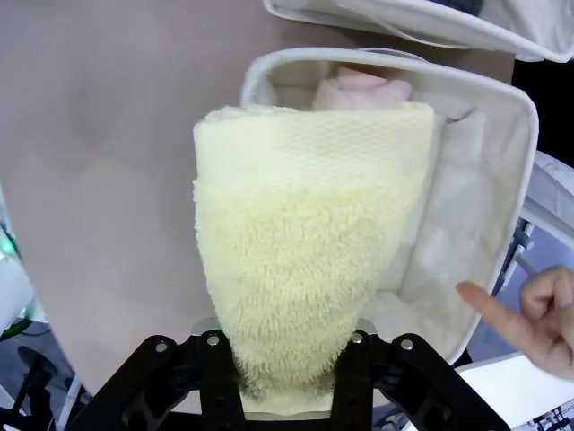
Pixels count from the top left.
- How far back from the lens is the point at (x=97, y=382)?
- Roughly 46.1 centimeters.
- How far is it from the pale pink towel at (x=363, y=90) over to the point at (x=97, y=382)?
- Roughly 60.4 centimeters.
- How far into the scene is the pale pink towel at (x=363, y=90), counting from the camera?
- Roughly 21.1 centimeters.
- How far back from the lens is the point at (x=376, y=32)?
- Roughly 25.4 centimeters.
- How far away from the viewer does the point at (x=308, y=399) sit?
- Roughly 10.3 centimeters.
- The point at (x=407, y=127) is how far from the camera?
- Roughly 8.8 centimeters.
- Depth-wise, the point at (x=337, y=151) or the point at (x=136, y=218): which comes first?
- The point at (x=337, y=151).
